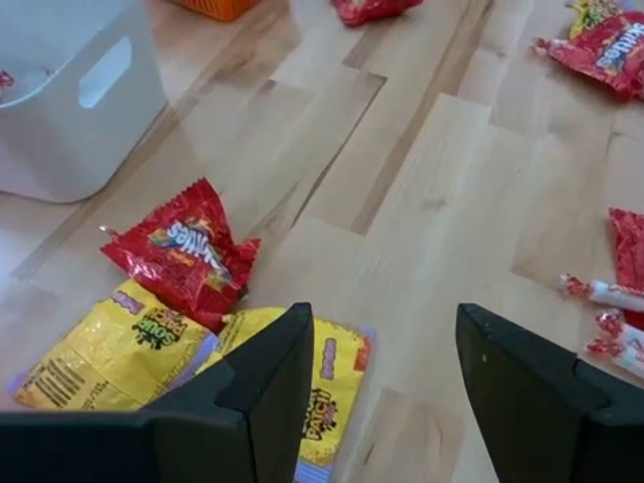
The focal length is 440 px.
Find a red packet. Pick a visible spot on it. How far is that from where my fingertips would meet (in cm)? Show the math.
Where the fingertips would meet: pixel (387, 321), depth ≈ 11.0 cm
Red packet: pixel (184, 248), depth ≈ 24.0 cm
Forward = object depth − fingertip depth = 24.0 − 11.0 = 13.0 cm
Right of the fingertips ≈ -10.0 cm
Down from the fingertips ≈ -1.7 cm
Straight-line distance = √(forward² + right² + down²) = √(13.0² + (-10.0)² + (-1.7)²) = 16.5 cm
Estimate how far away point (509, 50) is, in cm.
38.2
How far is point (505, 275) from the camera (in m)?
0.254
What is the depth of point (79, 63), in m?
0.235
